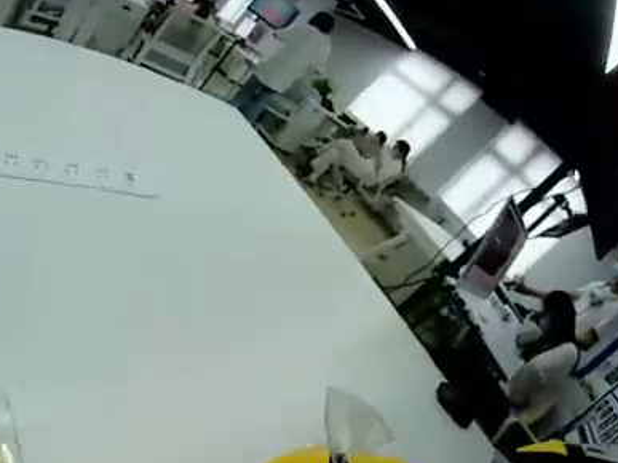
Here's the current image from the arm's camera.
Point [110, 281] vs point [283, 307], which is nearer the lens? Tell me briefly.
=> Point [110, 281] is closer to the camera.
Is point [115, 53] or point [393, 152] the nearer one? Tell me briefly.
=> I'd say point [115, 53].
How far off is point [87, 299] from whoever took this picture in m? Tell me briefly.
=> Its depth is about 0.23 m.
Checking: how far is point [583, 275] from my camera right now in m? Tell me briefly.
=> Its depth is about 3.28 m.
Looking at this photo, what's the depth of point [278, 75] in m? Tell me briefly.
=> Approximately 2.95 m.
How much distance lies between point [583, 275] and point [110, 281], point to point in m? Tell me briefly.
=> Estimated: 4.78 m.
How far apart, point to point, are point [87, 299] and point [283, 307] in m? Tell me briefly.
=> Approximately 0.24 m.
